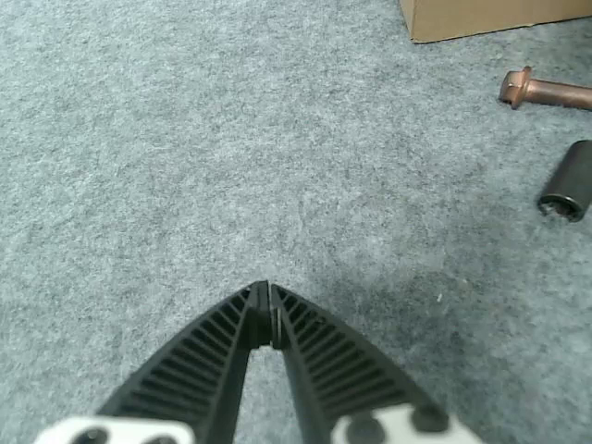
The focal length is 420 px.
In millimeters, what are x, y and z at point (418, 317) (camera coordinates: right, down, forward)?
(58, 44, 189)

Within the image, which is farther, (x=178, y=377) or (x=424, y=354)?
(x=424, y=354)

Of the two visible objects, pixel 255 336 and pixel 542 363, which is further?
pixel 542 363

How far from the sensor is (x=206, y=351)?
98 mm

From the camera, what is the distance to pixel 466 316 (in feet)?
0.611

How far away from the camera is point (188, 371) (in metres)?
0.092

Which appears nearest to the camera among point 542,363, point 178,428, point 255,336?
point 178,428

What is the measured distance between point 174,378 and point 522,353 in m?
0.153

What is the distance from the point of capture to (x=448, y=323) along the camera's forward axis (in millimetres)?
186

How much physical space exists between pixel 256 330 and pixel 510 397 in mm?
118

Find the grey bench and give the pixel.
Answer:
[185,139]

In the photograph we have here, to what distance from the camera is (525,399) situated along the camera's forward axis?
0.172m

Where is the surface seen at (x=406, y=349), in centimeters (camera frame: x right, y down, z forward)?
(5.2, 5.6, 18.4)

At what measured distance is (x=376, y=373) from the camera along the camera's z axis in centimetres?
8.8

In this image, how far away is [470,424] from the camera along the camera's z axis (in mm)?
170

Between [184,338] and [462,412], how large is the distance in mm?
129

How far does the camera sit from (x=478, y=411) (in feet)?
0.563

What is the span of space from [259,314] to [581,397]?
0.142 metres
